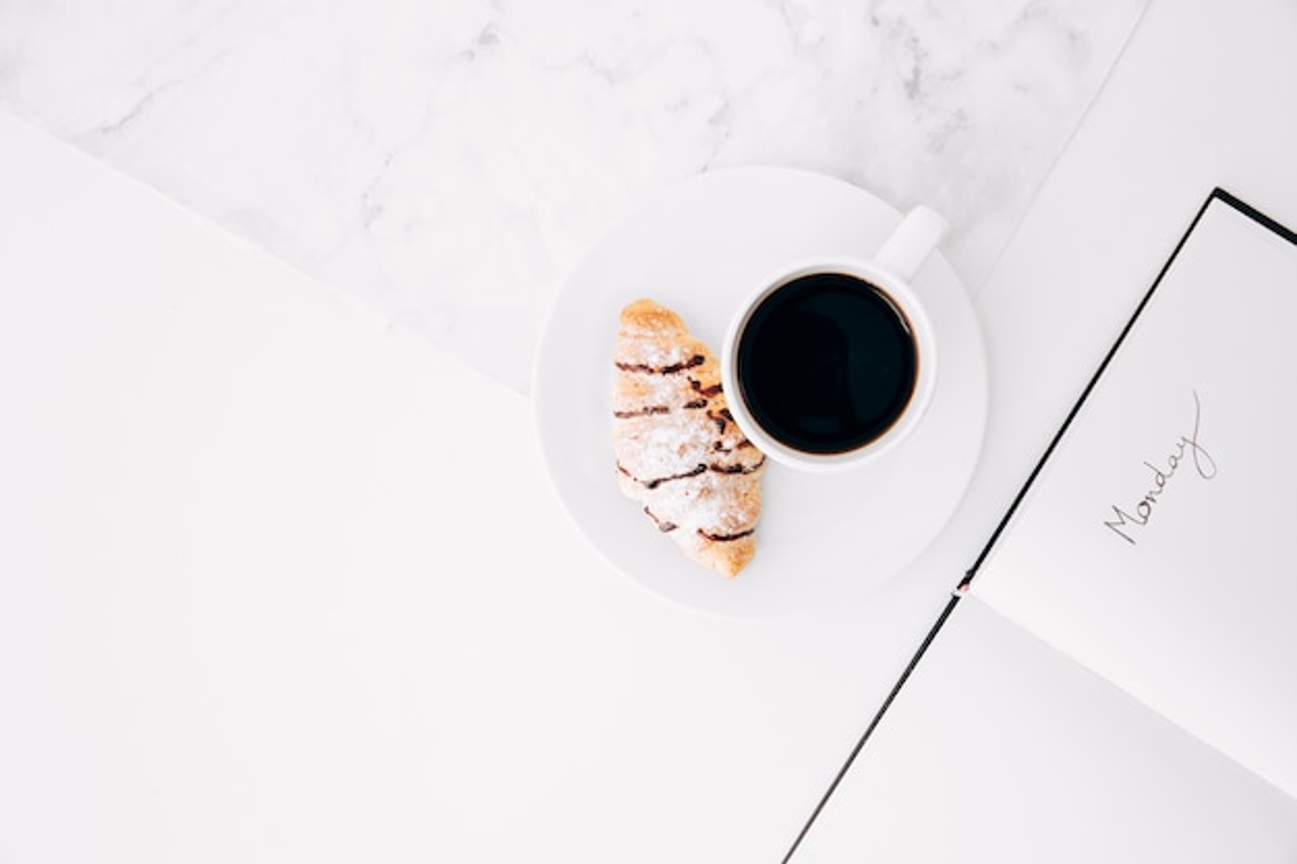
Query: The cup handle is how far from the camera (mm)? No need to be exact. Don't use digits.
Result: Four hundred nineteen millimetres
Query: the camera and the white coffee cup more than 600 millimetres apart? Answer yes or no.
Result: No
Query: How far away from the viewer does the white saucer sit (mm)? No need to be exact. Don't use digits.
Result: Four hundred seventy-six millimetres
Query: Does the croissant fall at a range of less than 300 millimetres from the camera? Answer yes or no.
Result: No
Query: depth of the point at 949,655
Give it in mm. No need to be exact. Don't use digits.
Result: Five hundred six millimetres
